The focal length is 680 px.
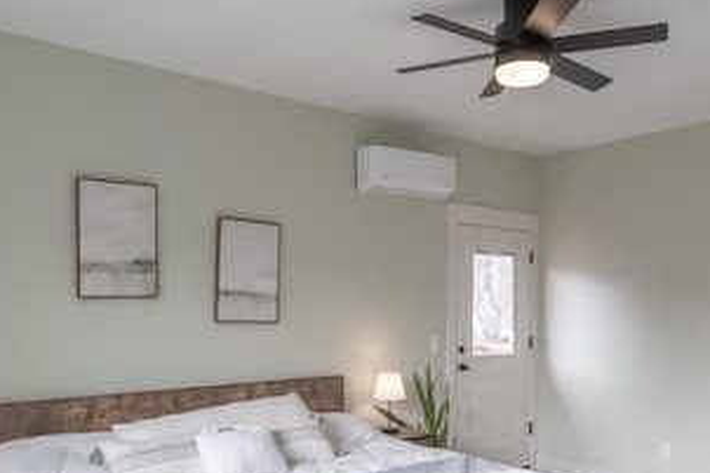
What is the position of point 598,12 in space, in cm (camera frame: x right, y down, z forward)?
(105, -95, 296)

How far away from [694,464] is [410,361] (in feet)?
6.86

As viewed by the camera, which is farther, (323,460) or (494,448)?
(494,448)

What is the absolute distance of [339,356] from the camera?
4398 mm

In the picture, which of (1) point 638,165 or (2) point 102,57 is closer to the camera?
(2) point 102,57

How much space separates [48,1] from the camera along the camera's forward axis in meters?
3.05

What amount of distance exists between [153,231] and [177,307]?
43 cm

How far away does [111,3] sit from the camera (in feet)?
10.0

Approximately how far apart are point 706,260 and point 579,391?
1.45 m

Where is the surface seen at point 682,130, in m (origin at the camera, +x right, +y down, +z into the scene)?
(2.32, -0.73, 4.74)

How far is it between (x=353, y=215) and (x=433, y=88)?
40.1 inches

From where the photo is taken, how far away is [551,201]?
5.62 m

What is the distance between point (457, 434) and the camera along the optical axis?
5015mm

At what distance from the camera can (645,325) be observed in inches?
192

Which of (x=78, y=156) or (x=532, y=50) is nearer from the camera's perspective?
(x=532, y=50)

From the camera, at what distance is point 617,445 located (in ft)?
16.3

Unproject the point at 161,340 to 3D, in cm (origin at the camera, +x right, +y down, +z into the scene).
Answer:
(-104, 57, 370)

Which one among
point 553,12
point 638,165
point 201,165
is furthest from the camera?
point 638,165

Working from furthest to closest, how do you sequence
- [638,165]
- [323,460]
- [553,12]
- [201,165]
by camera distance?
[638,165]
[201,165]
[323,460]
[553,12]

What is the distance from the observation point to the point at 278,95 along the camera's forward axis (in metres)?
4.24

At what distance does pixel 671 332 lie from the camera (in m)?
4.71

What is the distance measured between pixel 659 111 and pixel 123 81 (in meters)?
3.26

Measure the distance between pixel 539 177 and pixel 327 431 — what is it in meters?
3.11
